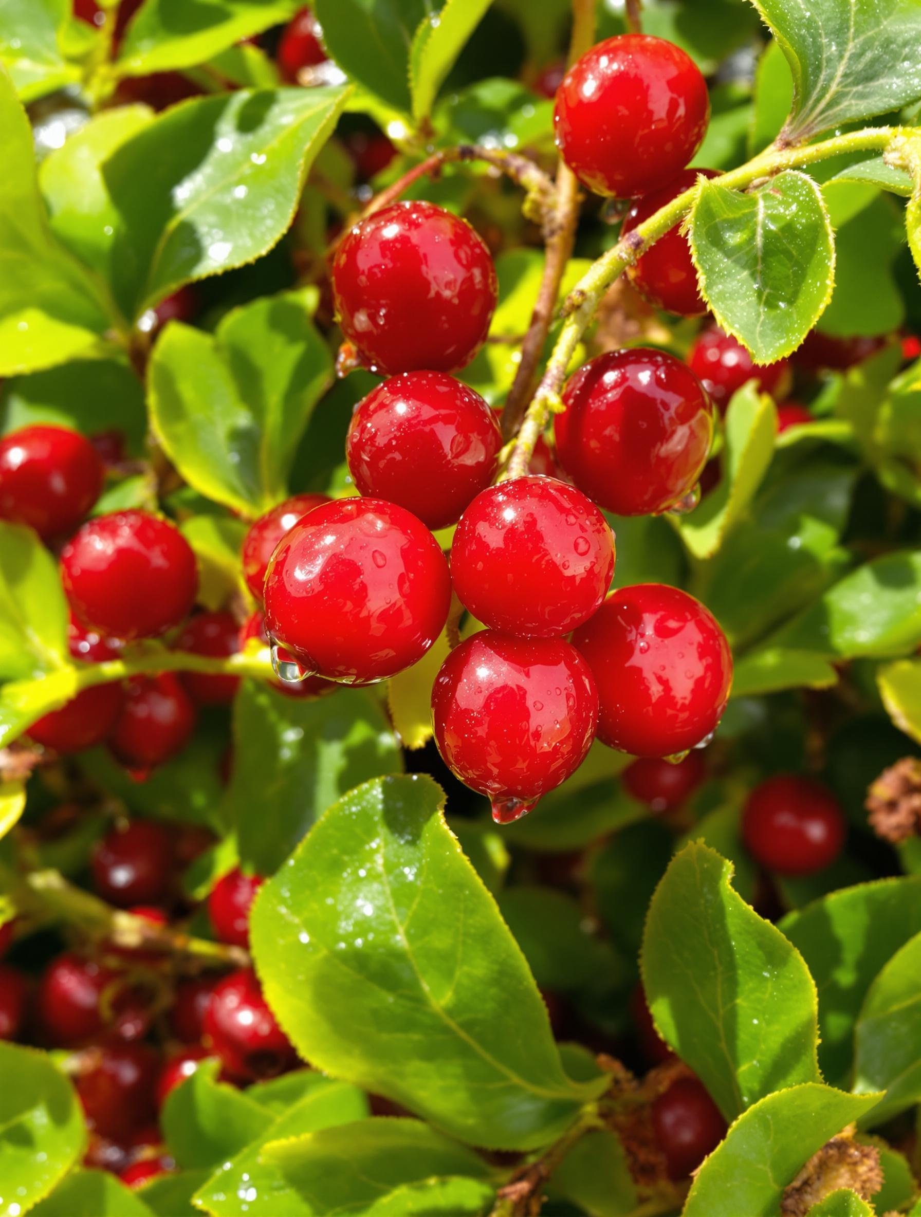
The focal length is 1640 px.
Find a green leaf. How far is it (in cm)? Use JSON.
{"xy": [411, 973], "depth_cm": 9.8}
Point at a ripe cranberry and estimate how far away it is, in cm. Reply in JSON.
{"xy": [358, 592], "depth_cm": 8.3}
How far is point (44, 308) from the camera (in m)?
0.116
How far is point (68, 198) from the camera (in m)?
0.118
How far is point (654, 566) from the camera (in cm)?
12.1
